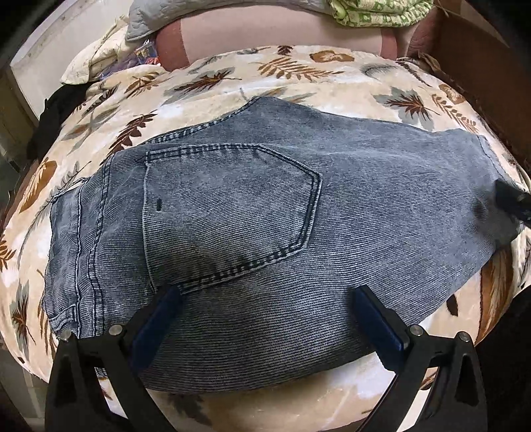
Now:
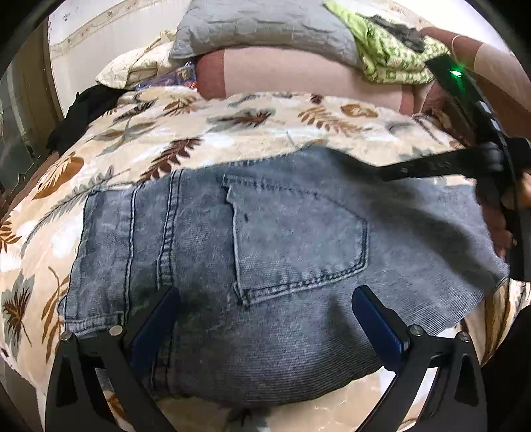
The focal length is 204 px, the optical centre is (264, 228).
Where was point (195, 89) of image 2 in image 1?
[158, 63]
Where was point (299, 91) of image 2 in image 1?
[266, 45]
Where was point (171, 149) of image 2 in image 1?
[126, 131]
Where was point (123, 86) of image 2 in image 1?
[87, 80]
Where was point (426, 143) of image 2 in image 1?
[410, 85]
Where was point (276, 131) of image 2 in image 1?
[229, 89]
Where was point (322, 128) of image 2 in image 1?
[282, 77]
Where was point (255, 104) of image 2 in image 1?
[215, 66]
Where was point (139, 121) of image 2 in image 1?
[102, 109]
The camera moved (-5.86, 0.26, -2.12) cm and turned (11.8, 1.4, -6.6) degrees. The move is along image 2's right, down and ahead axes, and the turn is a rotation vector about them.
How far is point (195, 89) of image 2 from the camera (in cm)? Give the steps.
Same point in image 1: (158, 63)
Lens distortion: too large to triangulate
Estimated depth ≈ 51.3 cm
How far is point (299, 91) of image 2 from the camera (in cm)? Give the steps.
Same point in image 1: (266, 45)
Lens distortion: too large to triangulate
Estimated depth ≈ 52.3 cm
